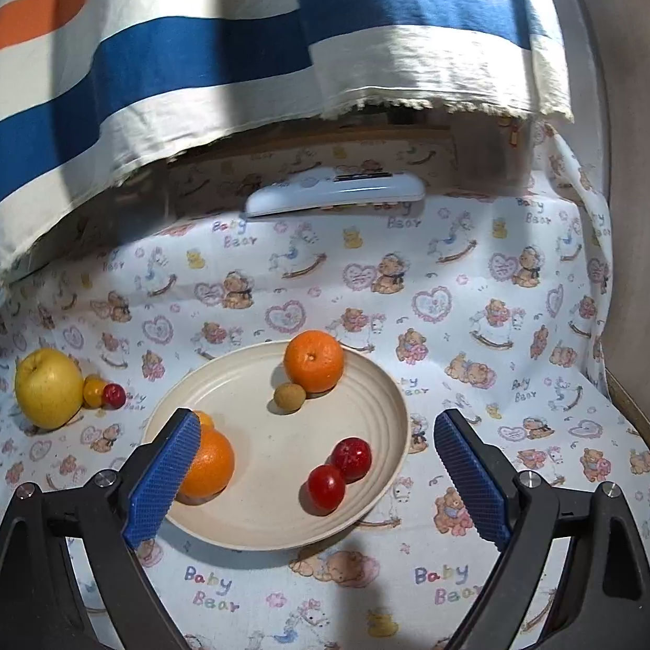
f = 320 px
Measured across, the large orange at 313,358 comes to 1.9in.
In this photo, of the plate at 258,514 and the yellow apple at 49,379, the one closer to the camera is the plate.
